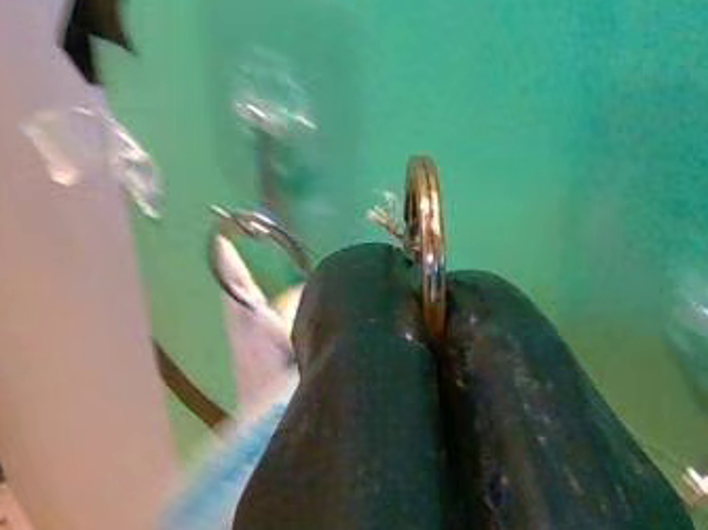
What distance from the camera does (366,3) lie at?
14.1 cm

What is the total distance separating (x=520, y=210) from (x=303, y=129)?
0.06 metres

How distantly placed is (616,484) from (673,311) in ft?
0.20

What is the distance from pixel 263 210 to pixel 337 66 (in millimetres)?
50

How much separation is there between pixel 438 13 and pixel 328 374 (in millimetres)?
76

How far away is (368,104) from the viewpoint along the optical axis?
0.494 feet

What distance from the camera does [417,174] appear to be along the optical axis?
11.2 cm

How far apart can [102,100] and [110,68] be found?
1.9 cm

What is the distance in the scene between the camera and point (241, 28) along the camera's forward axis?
17.3 cm

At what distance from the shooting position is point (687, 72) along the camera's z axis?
10.1 centimetres

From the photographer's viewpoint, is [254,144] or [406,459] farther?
[254,144]

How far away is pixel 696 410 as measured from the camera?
12.0cm

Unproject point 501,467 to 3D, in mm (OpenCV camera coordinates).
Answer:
(11, 15, 64)

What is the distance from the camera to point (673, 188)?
0.11 metres

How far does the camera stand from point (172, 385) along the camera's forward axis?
30.9cm

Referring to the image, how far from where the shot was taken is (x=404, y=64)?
0.14m

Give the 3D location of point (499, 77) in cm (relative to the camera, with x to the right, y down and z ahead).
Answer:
(2.2, -2.8, 12.5)

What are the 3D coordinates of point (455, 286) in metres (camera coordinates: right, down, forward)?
(0.011, 0.002, 0.092)
